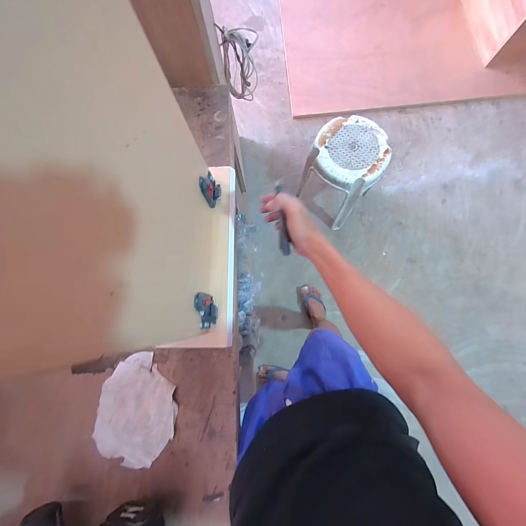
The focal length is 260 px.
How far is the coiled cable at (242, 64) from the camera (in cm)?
106.1
